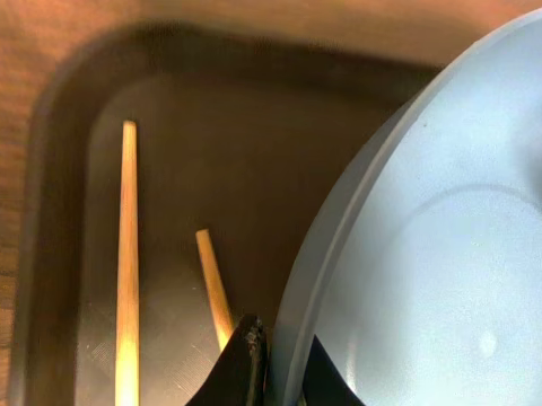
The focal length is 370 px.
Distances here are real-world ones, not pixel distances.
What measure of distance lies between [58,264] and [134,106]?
63mm

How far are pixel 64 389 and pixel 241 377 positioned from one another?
0.093 meters

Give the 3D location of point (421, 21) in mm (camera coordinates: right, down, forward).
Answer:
(78, -94, 188)

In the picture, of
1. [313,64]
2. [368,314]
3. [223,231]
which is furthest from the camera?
[313,64]

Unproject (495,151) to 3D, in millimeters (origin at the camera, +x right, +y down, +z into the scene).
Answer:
(80, -18, 129)

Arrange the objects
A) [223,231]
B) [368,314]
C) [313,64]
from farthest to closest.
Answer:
1. [313,64]
2. [223,231]
3. [368,314]

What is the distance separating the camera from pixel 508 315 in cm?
13.5

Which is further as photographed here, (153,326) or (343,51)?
(343,51)

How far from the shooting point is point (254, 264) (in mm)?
147

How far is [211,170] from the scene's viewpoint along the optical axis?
0.479 feet

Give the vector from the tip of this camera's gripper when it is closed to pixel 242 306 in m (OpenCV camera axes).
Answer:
(-0.011, 0.006, 0.048)

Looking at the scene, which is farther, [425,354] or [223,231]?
[223,231]

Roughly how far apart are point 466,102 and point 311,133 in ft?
0.216

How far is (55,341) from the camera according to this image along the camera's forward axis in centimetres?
12.1

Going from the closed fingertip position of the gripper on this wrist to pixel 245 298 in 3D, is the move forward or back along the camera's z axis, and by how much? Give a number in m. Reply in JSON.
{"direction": "forward", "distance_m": 0.049}

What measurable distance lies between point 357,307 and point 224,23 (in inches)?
4.97

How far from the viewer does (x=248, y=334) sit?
0.259 feet

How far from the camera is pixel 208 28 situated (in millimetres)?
153

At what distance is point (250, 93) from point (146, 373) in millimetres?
116

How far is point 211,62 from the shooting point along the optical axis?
0.150 m

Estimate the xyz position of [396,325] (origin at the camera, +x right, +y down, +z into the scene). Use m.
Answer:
(0.041, 0.040, 0.120)

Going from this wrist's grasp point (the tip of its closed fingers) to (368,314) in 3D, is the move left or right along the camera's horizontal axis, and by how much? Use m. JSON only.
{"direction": "right", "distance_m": 0.031}

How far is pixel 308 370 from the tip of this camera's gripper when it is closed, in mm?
32

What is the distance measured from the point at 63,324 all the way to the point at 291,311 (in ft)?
0.291

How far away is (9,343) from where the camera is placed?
12.0 cm

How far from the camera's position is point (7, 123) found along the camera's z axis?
0.128 m
